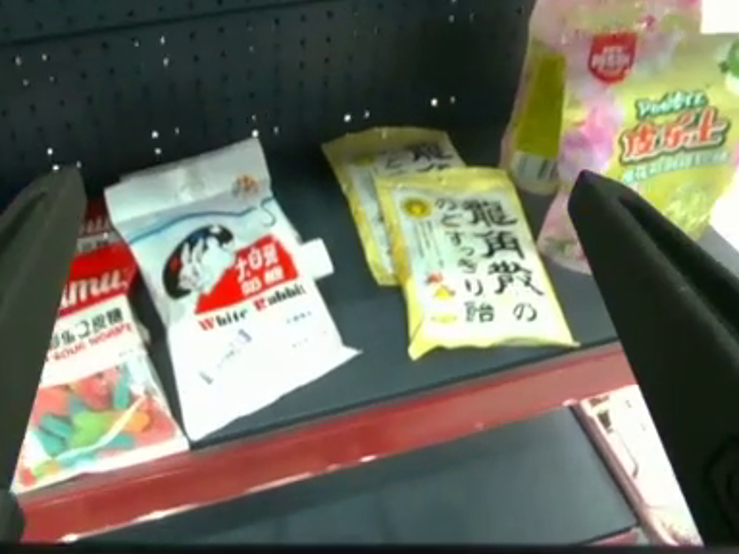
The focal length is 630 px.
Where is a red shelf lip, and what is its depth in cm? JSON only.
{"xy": [210, 476], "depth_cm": 45.4}
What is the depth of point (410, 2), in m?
0.592
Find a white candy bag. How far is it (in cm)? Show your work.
Position in the image: (197, 216)
Opposite edges: (166, 167), (274, 399)
Size in pixels = sqrt((274 - 166)**2 + (399 - 167)**2) = 256 px
Physical size ~ 21.6 cm
Depth = focal length * physical size / size in pixels = 630 * 21.6 / 256 = 53.2 cm
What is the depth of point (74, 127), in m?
0.581
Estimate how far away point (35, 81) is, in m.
0.543
